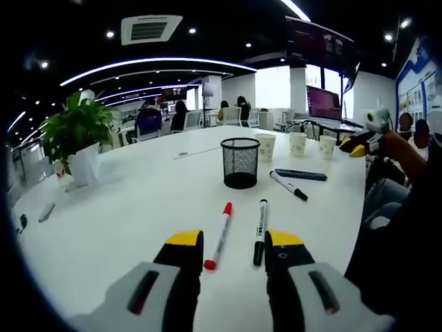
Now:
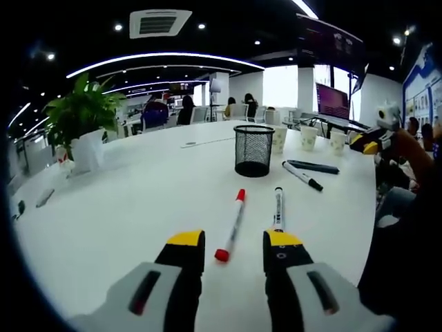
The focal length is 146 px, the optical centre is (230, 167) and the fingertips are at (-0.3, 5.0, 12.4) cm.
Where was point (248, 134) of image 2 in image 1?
[235, 148]
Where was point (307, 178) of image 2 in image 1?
[293, 188]
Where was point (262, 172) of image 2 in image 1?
[250, 183]
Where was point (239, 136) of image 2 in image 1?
[227, 150]
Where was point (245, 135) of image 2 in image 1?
[232, 149]
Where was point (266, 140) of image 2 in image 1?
[252, 153]
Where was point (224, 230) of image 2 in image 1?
[212, 242]
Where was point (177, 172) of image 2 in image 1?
[171, 185]
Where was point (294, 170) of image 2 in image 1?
[281, 180]
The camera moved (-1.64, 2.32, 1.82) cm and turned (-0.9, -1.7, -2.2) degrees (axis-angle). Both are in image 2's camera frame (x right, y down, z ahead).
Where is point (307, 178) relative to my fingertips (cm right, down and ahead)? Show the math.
Match in image 1: (293, 188)
Lens distortion: too large to triangulate
Depth ≈ 27.6 cm
Right of the camera ≈ 16.3 cm
Down from the camera ≈ 2.1 cm
Offset = (right, down, depth) - fingertips = (16.3, 2.1, 27.6) - (-0.3, 5.0, 12.4) = (16.6, -2.9, 15.2) cm
Between the fingers? no
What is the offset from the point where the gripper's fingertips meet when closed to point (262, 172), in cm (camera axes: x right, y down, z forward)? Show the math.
Match in image 1: (250, 183)
Lens distortion: too large to triangulate
Depth ≈ 31.0 cm
Right of the camera ≈ 7.1 cm
Down from the camera ≈ 1.0 cm
Offset = (right, down, depth) - fingertips = (7.1, 1.0, 31.0) - (-0.3, 5.0, 12.4) = (7.4, -4.0, 18.6) cm
Between the fingers? no
